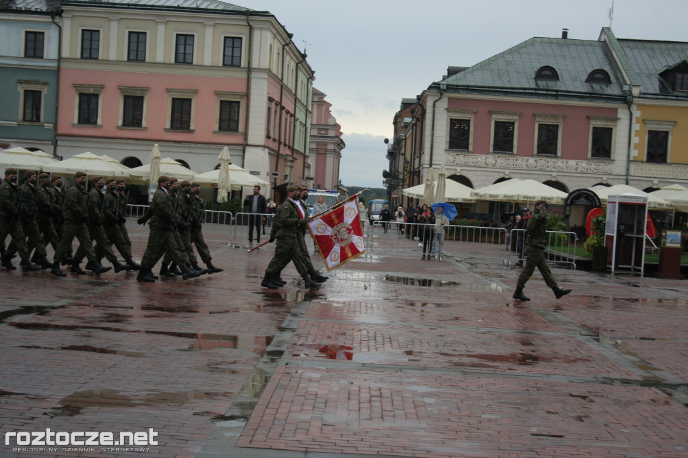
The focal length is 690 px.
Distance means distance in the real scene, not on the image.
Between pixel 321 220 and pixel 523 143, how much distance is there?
90.6ft

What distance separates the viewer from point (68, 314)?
28.7 feet

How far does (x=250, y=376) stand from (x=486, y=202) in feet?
111

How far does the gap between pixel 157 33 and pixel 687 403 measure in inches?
1489

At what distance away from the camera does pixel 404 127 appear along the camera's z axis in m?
71.1

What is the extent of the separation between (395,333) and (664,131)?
114ft

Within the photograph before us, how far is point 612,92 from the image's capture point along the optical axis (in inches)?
1514

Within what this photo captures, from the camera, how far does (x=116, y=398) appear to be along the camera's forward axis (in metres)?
5.41

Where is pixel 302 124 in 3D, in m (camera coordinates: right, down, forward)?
(-3.33, -8.44, 56.31)

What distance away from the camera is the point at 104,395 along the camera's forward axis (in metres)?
5.47

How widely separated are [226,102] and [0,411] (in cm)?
3568

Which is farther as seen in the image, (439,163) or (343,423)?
(439,163)

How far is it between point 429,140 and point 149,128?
1584 cm

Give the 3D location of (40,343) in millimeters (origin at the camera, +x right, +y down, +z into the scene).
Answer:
(-3084, 1169, 7061)

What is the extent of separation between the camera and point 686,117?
1498 inches

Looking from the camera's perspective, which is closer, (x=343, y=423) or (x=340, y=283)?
(x=343, y=423)

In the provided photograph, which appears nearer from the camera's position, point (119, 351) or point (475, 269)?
point (119, 351)

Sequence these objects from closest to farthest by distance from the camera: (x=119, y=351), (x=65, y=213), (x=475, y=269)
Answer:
(x=119, y=351) < (x=65, y=213) < (x=475, y=269)

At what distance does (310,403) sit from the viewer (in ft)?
18.4

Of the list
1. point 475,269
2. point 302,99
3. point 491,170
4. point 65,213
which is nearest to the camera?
point 65,213

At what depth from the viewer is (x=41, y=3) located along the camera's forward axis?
137ft

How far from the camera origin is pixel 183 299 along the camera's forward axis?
34.6 feet

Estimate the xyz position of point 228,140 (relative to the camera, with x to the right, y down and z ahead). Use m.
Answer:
(-6.57, -5.02, 39.34)
